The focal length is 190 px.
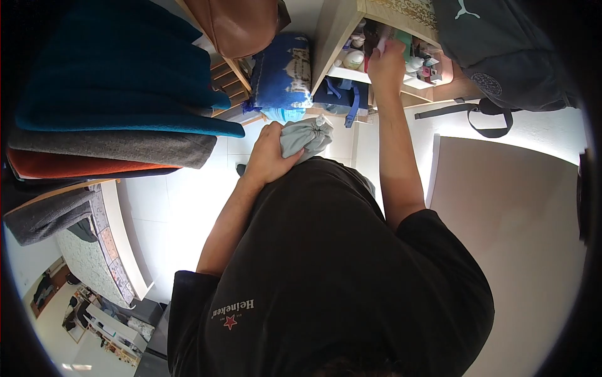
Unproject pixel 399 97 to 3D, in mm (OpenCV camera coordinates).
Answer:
(203, -200, 310)

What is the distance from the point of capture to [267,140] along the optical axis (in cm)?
37.5

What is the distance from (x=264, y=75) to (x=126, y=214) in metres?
1.762

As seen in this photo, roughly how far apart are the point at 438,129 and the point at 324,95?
0.459 m

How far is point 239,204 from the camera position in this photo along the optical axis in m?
0.373

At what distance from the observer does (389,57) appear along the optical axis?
0.270m

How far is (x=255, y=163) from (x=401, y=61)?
0.378m

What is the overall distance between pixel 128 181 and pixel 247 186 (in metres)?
1.698

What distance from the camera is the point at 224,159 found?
4.331 ft

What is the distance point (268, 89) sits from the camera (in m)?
0.650

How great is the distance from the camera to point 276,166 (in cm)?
38.4

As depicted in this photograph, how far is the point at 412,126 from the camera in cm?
59.6

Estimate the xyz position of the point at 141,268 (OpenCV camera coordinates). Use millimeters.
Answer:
(-1719, 776, 1478)

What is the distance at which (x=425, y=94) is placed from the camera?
451 mm

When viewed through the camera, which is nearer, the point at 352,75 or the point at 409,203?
the point at 409,203

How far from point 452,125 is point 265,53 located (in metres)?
0.731

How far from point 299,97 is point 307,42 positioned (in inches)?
10.01

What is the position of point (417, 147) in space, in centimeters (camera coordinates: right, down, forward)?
(44.7, -18.8, 60.1)

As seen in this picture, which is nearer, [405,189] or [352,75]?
[405,189]

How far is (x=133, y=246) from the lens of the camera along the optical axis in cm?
137.0
